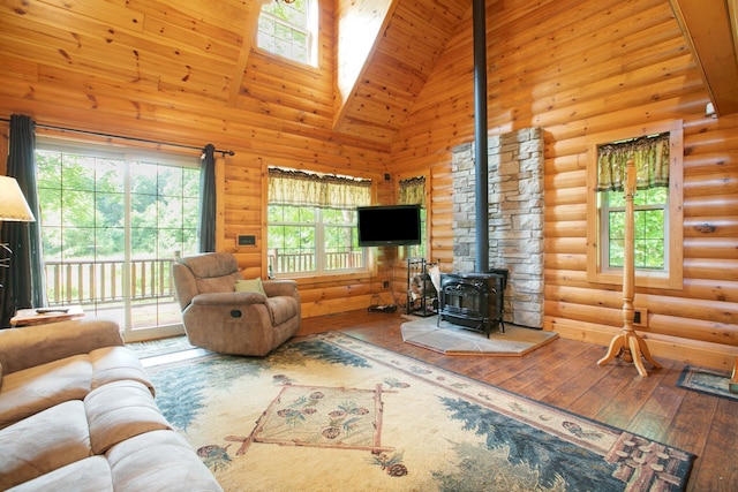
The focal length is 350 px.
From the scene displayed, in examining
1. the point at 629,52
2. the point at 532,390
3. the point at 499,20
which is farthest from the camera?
the point at 499,20

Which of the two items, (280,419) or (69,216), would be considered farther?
(69,216)

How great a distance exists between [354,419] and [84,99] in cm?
404

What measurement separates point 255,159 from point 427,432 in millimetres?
3944

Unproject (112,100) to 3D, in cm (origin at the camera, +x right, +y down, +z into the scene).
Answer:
(-272, -154, 367)

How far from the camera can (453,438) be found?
1.97 metres

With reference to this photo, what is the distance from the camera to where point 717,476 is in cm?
165

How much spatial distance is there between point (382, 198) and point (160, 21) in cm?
375

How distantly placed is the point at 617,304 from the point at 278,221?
4224mm

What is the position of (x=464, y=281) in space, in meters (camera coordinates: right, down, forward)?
(1.08, 0.40, 3.92)

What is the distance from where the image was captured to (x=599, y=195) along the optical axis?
3.70 metres

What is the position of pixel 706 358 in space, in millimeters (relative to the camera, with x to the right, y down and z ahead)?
(2924, 980, 3002)

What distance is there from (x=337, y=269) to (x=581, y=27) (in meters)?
4.39

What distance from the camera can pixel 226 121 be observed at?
4.42m

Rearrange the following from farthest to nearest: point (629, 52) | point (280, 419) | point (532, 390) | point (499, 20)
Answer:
point (499, 20) > point (629, 52) > point (532, 390) > point (280, 419)

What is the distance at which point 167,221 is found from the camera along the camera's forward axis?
162 inches

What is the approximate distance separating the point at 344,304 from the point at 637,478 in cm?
424

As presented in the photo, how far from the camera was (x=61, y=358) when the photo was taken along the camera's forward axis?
194 centimetres

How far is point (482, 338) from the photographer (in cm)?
376

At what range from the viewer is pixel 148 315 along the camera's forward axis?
4.04 m

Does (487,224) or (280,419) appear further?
(487,224)

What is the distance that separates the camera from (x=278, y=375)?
2.90 meters

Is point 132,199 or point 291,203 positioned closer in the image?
point 132,199
